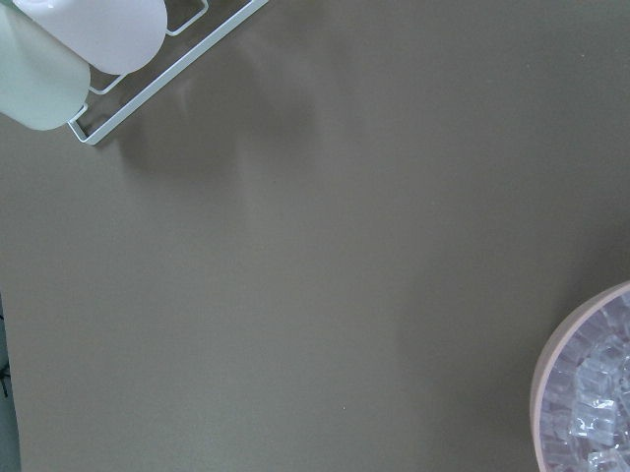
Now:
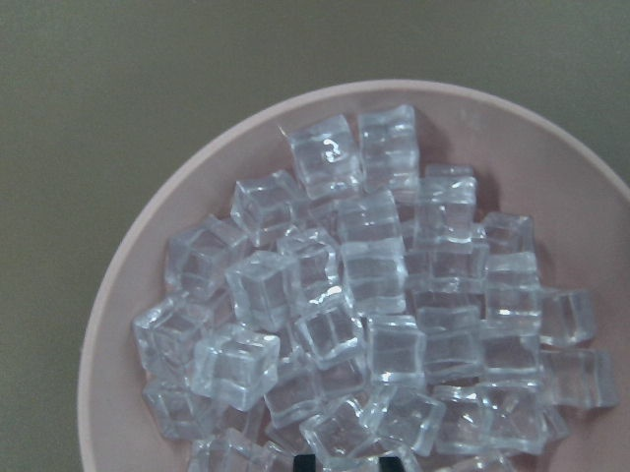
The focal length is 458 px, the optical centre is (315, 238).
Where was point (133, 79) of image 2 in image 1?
[420, 266]
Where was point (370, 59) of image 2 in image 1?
[566, 200]
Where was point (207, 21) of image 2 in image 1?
[450, 214]
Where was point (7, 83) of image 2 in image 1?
[350, 292]
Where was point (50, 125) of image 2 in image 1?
[383, 309]
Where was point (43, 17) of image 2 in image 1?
[355, 247]
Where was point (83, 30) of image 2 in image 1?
[380, 247]
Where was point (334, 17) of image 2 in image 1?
[531, 180]
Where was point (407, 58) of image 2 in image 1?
[591, 190]
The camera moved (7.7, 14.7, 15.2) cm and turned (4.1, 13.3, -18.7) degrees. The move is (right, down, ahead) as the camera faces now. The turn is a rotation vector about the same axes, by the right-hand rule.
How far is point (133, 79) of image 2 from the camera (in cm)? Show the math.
Match in image 1: (420, 266)
Lens distortion: small
Without the rotation = (420, 266) rotated by (-4.1, -13.3, 18.7) degrees = (295, 312)
Parallax in y = 312 - 79 = 233 px
Pixels from centre = 312 - 238 = 74 px
Depth = (focal length · move down - pixels from centre · move ahead) / parallax = (458 · 14.7 - 74 · 15.2) / 233 = (6732.6 - 1124.8) / 233 = 5607.8 / 233 = 24.1 cm
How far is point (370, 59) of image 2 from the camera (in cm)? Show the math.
Match in image 1: (566, 200)
Lens distortion: small
Without the rotation = (566, 200) rotated by (-4.1, -13.3, 18.7) degrees = (437, 293)
Parallax in y = 293 - 59 = 234 px
Pixels from centre = 293 - 238 = 55 px
Depth = (focal length · move down - pixels from centre · move ahead) / parallax = (458 · 14.7 - 55 · 15.2) / 234 = (6732.6 - 836) / 234 = 5896.6 / 234 = 25.2 cm
